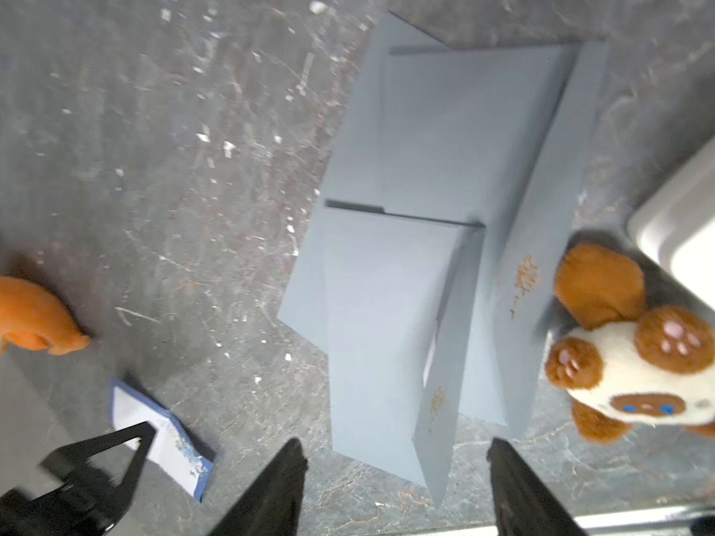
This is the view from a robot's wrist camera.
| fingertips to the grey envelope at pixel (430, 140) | 15 centimetres |
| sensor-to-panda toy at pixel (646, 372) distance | 15 centimetres |
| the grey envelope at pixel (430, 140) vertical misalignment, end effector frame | 7 centimetres up |
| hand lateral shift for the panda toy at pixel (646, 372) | 12 centimetres to the right |
